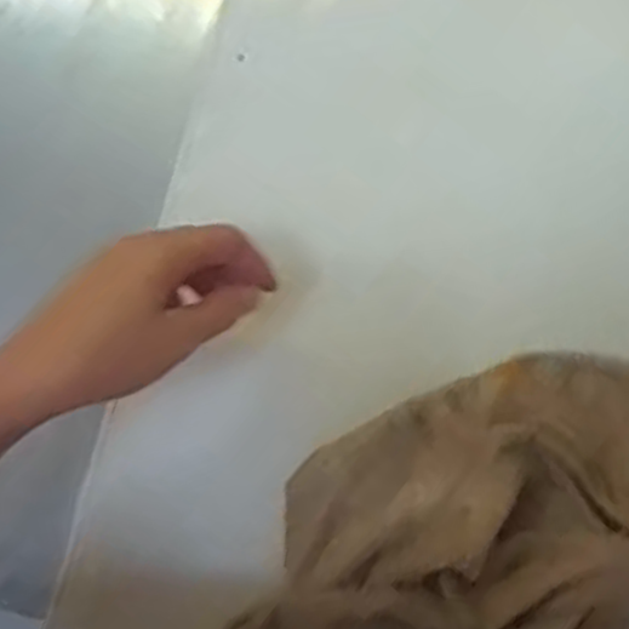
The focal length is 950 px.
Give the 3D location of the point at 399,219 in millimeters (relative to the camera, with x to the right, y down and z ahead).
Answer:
(54, -60, 600)

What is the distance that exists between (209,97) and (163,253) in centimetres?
18.3

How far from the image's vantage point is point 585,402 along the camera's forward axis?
531 mm

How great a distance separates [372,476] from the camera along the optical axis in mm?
538

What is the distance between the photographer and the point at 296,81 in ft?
2.00

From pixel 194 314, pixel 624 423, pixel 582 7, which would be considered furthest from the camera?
pixel 582 7

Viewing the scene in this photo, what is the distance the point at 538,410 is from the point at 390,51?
25.0 centimetres

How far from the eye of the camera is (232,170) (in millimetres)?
597

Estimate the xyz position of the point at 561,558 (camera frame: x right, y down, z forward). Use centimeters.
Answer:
(13.4, 13.1, 51.8)

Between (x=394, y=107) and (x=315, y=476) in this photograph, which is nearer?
(x=315, y=476)

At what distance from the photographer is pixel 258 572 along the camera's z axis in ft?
1.76

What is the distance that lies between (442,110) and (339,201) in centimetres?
9.0

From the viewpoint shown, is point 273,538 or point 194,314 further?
point 273,538

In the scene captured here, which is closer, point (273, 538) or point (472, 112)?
point (273, 538)

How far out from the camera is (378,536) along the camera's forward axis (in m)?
0.53

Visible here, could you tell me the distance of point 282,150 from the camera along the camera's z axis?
60.3 centimetres

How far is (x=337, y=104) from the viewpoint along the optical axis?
608mm

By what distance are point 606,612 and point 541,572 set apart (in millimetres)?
39

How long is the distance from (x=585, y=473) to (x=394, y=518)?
10.8cm

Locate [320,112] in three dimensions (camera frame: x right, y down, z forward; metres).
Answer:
(0.004, -0.130, 0.607)

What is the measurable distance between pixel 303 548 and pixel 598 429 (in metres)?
0.17

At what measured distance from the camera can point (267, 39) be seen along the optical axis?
60.9cm

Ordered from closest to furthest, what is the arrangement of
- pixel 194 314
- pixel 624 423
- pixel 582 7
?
1. pixel 194 314
2. pixel 624 423
3. pixel 582 7
